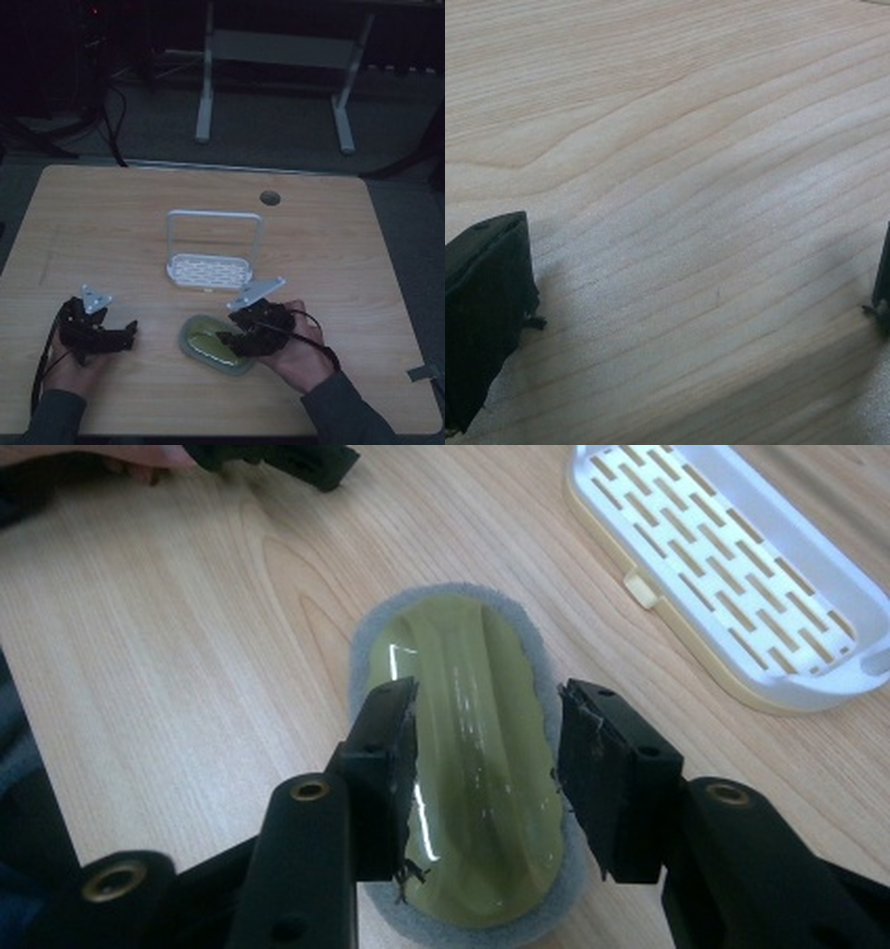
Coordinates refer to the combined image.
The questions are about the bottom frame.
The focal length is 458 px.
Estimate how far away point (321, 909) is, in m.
0.050
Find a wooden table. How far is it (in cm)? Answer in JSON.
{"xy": [158, 656], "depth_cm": 20.0}
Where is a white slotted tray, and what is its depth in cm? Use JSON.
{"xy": [735, 561], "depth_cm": 20.5}
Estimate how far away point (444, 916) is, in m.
0.138
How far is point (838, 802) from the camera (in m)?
0.181
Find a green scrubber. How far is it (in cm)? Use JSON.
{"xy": [473, 761], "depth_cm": 14.3}
